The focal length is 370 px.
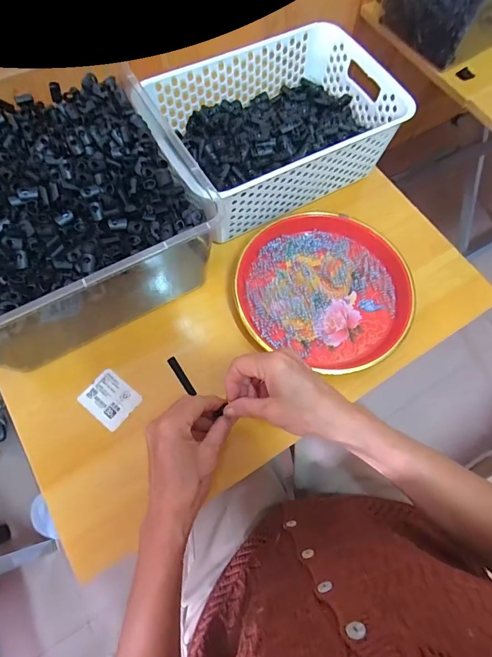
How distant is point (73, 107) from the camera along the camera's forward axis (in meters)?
0.45

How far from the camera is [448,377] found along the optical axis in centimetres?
92.5

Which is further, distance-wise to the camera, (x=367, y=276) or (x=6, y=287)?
(x=367, y=276)

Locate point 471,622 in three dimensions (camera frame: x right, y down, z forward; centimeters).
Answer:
(12.1, 15.8, 20.1)

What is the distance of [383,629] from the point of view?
0.22 meters

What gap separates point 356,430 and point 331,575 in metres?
0.12

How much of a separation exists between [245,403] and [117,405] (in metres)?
0.17

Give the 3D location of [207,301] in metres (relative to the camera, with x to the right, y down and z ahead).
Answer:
(-0.050, -0.035, 0.484)

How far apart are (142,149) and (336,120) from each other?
0.930 ft

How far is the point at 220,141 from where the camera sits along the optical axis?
0.50 metres

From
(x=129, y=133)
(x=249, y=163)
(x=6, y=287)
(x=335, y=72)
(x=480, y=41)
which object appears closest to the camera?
(x=6, y=287)

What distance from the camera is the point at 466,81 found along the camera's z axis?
26.05 inches

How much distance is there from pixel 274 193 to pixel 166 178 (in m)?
0.13

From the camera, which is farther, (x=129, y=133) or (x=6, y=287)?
(x=129, y=133)

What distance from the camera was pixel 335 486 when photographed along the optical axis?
1.532 ft

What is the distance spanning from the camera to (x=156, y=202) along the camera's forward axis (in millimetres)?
429

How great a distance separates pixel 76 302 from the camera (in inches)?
14.92

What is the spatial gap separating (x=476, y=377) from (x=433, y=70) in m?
0.68

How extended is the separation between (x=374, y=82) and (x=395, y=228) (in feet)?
0.65

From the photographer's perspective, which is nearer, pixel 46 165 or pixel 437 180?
pixel 46 165

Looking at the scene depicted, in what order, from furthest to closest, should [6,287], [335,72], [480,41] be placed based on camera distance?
[480,41] → [335,72] → [6,287]

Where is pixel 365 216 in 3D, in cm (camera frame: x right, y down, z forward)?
(18.9, -17.7, 59.3)

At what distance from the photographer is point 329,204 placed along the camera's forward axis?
0.60m
